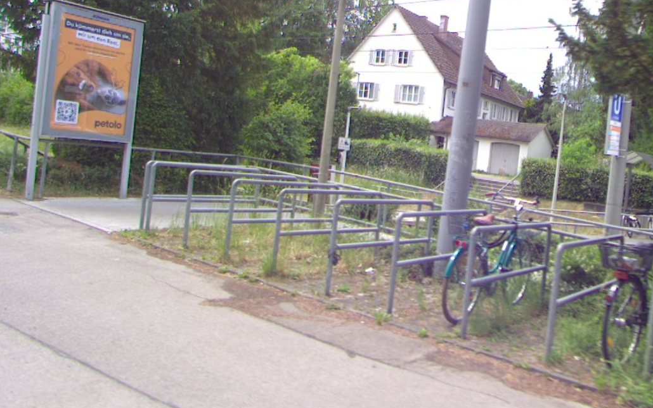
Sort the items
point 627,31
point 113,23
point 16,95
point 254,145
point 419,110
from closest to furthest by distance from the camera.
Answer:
point 627,31
point 113,23
point 254,145
point 419,110
point 16,95

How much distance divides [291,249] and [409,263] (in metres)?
1.59

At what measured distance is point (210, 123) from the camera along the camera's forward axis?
1265cm

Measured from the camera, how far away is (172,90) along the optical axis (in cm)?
1415

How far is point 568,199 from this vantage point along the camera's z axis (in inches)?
986

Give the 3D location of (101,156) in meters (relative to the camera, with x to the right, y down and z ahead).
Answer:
(-4.00, -0.87, 12.29)

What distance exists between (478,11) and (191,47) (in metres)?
6.82

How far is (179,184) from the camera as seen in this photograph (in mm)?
12393

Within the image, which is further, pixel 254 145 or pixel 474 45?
pixel 254 145

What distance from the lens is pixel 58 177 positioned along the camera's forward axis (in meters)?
11.7

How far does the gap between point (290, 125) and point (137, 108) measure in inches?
143

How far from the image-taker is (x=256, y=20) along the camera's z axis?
1282 centimetres

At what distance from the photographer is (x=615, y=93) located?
15.6 feet

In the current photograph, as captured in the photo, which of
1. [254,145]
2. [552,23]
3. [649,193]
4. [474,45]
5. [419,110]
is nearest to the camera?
[552,23]

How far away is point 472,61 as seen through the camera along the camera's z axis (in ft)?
22.2

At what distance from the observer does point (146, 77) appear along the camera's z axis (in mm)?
11772

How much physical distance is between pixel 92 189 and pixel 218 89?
2.92 metres

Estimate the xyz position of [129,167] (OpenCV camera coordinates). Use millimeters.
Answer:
(-3236, -622, 11309)

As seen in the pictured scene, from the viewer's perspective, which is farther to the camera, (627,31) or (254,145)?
(254,145)

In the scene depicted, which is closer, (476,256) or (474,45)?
(476,256)

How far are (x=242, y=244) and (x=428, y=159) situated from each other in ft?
75.3

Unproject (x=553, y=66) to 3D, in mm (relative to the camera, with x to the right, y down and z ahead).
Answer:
(23646, -13827, 61691)

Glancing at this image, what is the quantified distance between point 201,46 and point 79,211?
3.85 m
